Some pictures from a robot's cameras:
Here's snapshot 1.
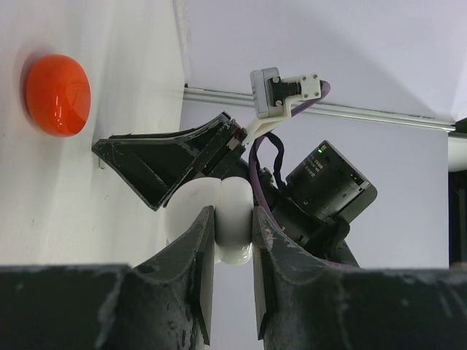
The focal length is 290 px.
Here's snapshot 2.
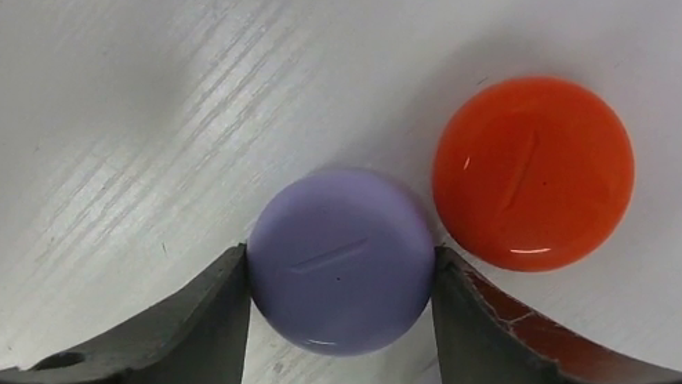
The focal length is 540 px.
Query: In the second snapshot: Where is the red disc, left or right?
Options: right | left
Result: right
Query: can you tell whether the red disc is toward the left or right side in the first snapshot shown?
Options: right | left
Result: left
